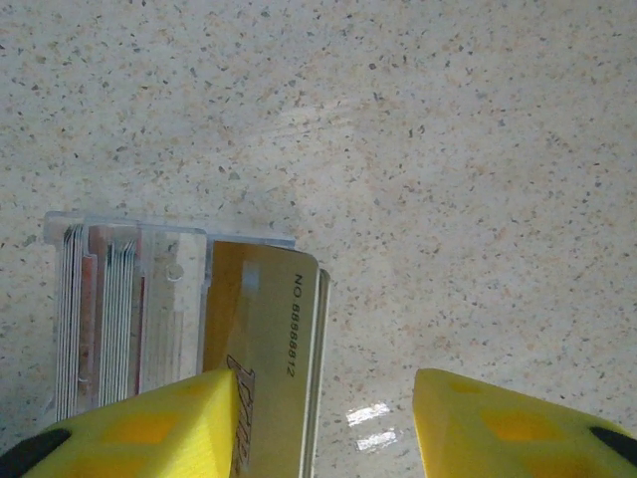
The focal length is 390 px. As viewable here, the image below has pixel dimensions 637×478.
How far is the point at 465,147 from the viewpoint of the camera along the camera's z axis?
0.211 meters

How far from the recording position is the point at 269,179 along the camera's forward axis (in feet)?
0.649

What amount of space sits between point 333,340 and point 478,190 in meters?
0.114

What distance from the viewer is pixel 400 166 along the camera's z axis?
0.207 metres

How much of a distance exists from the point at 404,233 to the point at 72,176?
16.8 cm

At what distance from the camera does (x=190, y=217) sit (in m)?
0.194

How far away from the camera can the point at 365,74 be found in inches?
7.88

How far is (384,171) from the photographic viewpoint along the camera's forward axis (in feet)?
0.675

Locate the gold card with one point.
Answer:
(264,329)

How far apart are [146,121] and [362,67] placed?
11.1 cm

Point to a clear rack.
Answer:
[159,249]

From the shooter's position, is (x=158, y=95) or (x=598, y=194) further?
(x=598, y=194)

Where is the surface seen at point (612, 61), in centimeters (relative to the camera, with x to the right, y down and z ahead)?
(16.6, -10.3, 21.9)

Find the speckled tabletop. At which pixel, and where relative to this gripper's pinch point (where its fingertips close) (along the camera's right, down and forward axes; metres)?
(448, 149), offset (0.068, -0.085, 0.116)

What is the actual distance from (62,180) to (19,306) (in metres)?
0.064

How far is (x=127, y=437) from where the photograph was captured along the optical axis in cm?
7.0

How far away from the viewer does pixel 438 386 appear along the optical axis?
0.078m

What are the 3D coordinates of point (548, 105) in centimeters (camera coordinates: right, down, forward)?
(12.8, -7.7, 21.5)

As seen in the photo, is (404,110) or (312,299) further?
(404,110)
